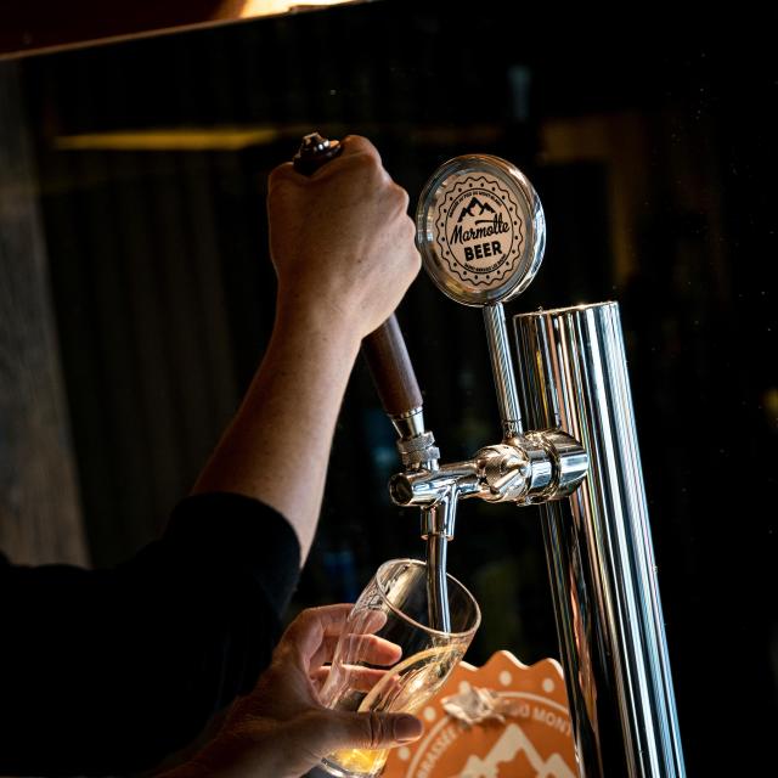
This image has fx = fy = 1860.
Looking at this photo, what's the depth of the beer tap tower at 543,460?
About 1166mm
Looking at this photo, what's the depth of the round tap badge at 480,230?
About 1221mm
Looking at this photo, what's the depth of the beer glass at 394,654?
About 1152mm
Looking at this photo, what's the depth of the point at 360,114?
About 1572mm
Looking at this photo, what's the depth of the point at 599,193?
About 1361mm
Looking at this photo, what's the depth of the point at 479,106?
About 1456mm
